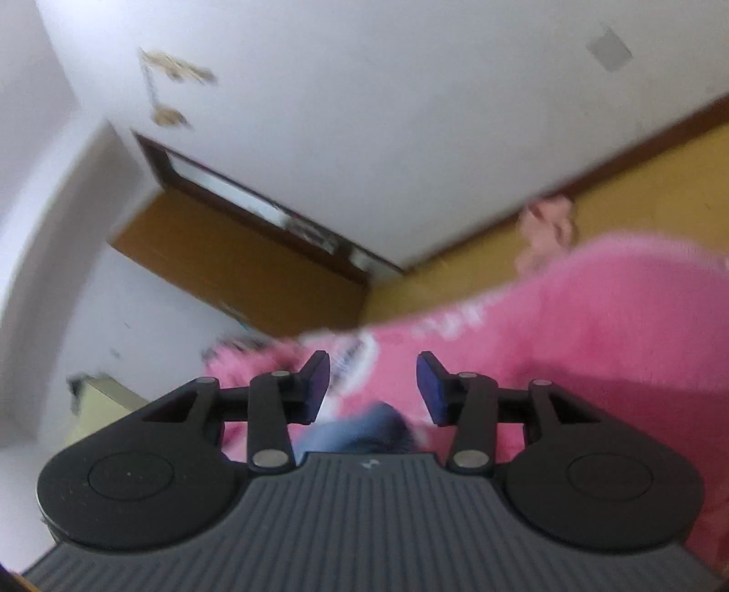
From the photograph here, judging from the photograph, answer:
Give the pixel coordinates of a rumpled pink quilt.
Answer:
(255, 360)

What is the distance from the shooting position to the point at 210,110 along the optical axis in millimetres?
1261

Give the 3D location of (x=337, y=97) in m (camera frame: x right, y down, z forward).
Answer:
(-0.118, -0.597, 0.971)

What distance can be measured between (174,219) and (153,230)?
19.5cm

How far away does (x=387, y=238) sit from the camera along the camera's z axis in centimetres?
181.0

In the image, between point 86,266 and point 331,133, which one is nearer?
point 331,133

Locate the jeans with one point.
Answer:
[360, 433]

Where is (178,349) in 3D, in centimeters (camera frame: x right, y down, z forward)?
(-160.8, 55.2, 239.4)

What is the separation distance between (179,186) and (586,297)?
2.921 metres

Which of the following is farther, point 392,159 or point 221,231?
point 221,231

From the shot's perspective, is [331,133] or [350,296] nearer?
[331,133]

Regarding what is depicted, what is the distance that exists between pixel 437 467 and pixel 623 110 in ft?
2.981

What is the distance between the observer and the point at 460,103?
0.817m

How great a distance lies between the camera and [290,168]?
59.47 inches

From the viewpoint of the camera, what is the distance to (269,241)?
2565 millimetres

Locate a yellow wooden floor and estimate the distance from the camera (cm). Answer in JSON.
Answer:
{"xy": [638, 201], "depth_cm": 67.0}

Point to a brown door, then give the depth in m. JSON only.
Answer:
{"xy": [237, 269], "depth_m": 2.368}

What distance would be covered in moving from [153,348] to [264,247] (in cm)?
128.4

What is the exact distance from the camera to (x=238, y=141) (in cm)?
144.4

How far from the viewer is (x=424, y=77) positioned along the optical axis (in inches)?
30.96

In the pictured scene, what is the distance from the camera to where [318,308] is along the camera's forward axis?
2483 mm
